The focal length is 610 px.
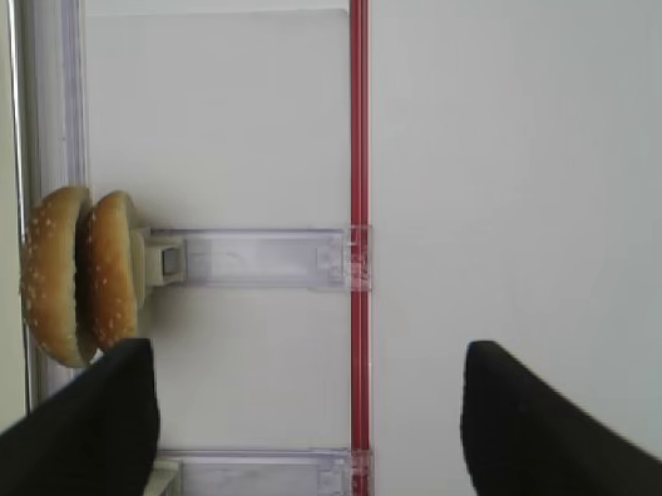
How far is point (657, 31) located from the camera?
0.34 meters

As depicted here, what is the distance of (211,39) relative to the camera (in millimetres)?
342

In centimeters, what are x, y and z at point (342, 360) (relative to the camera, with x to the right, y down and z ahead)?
(0.7, 6.5, 36.0)

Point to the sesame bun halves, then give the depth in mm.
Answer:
[112, 266], 273 mm

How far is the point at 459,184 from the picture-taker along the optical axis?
34.9 centimetres

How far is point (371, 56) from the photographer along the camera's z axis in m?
0.34

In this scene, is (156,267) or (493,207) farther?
(493,207)

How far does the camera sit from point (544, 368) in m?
0.36

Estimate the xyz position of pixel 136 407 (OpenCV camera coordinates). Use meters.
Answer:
(-0.033, 0.027, 0.104)

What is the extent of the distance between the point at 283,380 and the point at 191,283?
0.08 m

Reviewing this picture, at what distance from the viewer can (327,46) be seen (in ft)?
1.12

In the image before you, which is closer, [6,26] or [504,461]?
[504,461]

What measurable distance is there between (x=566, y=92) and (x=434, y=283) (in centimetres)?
12.9

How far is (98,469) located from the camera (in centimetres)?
9.0

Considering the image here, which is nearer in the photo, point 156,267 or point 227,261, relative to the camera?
point 156,267

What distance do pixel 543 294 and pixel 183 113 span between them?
9.06 inches

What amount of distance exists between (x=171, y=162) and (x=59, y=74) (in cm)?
8.1

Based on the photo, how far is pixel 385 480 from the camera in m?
0.37
